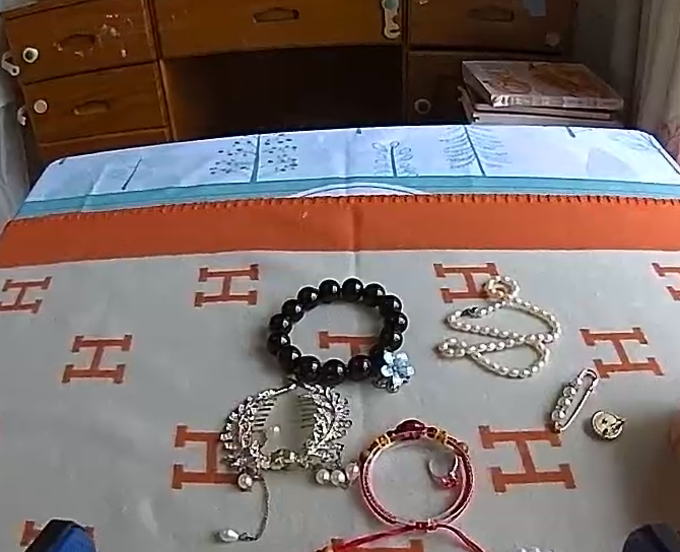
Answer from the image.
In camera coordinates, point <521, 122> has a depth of 0.968 m.
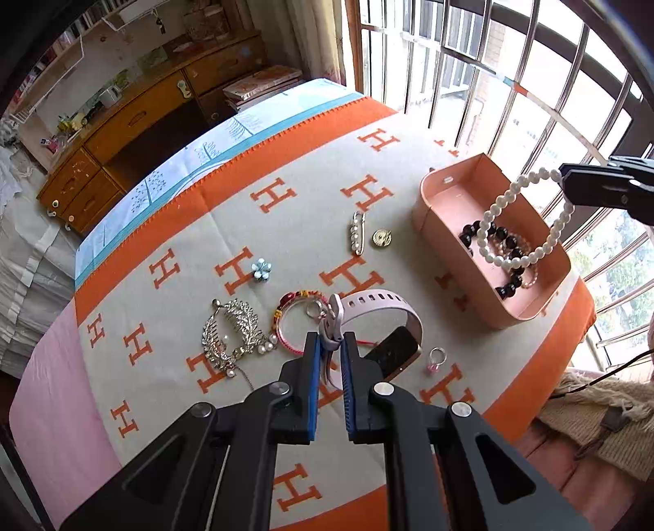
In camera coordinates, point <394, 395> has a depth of 0.074 m.
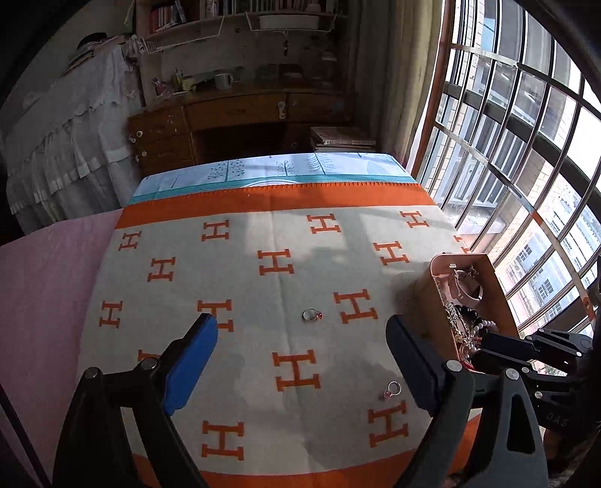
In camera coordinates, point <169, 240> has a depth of 0.339 m.
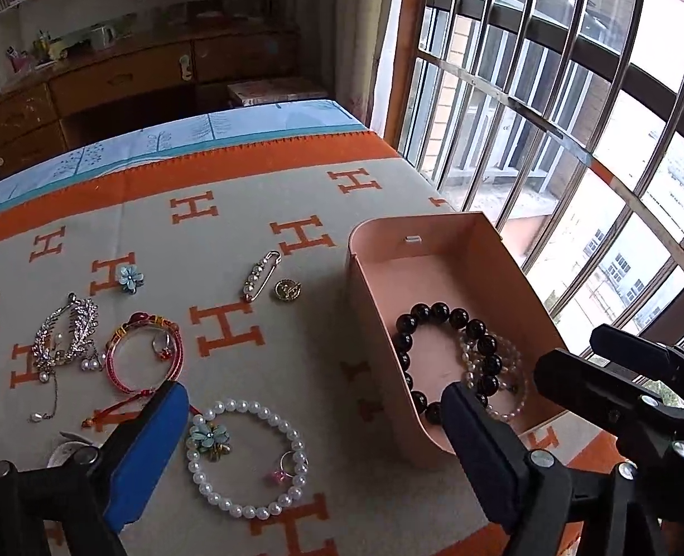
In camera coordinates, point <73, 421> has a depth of 0.164 m.
